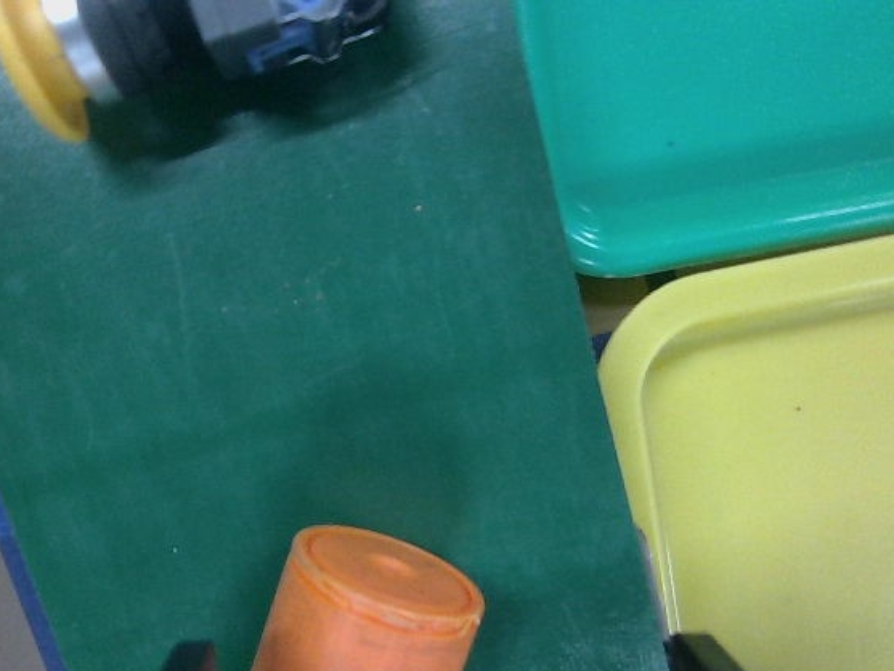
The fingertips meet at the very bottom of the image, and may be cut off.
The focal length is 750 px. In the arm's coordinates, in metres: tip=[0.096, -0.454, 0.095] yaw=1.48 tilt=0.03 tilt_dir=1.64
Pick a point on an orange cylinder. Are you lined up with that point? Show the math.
Orange cylinder: pixel (374, 618)
Where the gripper would land: (438, 654)
Offset right in the picture ≈ -0.013 m
Offset up in the picture ≈ 0.016 m
Picture right, in the arm's axes = (cos(yaw), sin(yaw)) = (cos(1.48), sin(1.48)) = (0.091, 0.996)
Picture up, in the arm's axes = (-sin(yaw), cos(yaw)) = (-0.996, 0.091)
Move = offset right × picture right + offset up × picture up = -0.013 × (0.091, 0.996) + 0.016 × (-0.996, 0.091) = (-0.017, -0.011) m
New position = tip + move = (0.096, -0.454) + (-0.017, -0.011) = (0.079, -0.465) m
Distance to move = √((-0.017)² + (-0.011)²) = 0.02025 m
Lined up (within 0.02 m)? 0.02025 ≥ 0.02, so no
